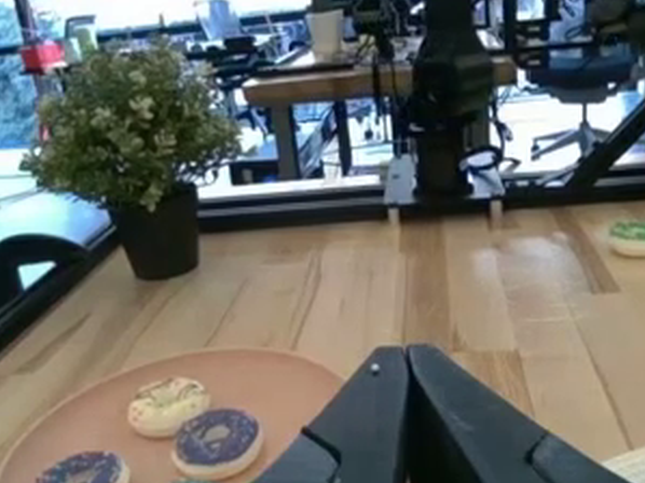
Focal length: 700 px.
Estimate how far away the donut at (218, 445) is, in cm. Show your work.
Physical size: about 5.0 cm
Opposite edges: (175, 444), (262, 444)
Apparent size = 262 - 175 = 87 px
Depth = focal length * physical size / apparent size = 700 * 5.0 / 87 = 40.2 cm
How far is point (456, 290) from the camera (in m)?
0.584
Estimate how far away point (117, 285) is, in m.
0.684
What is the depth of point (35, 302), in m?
0.634
